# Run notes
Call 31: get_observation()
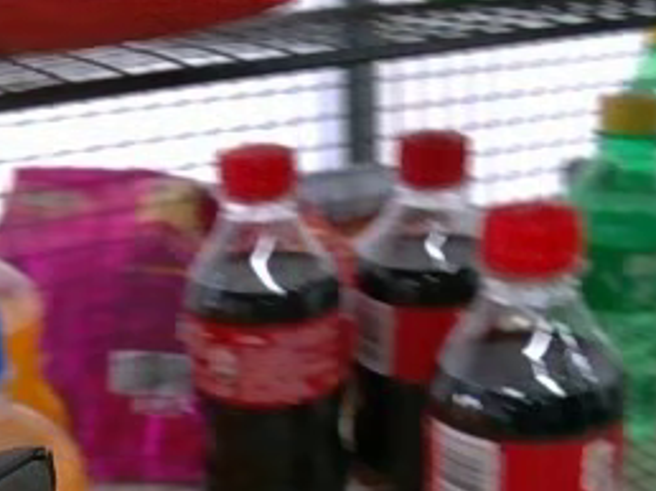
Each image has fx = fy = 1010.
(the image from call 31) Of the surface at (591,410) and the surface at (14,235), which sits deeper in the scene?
the surface at (14,235)
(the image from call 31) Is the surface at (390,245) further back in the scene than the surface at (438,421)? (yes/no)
yes
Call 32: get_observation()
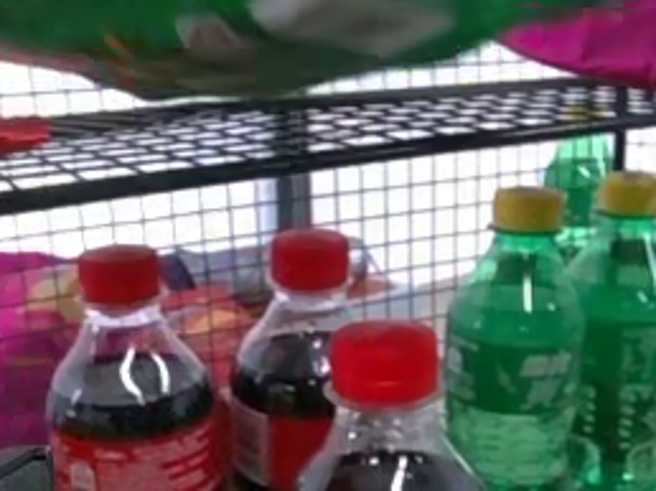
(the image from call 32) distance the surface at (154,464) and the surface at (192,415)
0.022 m
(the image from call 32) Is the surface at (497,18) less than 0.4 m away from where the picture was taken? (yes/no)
yes
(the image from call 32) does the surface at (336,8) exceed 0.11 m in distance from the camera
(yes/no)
yes
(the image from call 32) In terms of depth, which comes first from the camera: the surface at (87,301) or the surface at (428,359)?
the surface at (428,359)
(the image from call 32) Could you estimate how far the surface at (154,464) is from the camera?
0.341 m
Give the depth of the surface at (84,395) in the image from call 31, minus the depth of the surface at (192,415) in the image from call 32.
0.111 m
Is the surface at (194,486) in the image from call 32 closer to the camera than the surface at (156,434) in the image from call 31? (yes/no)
yes
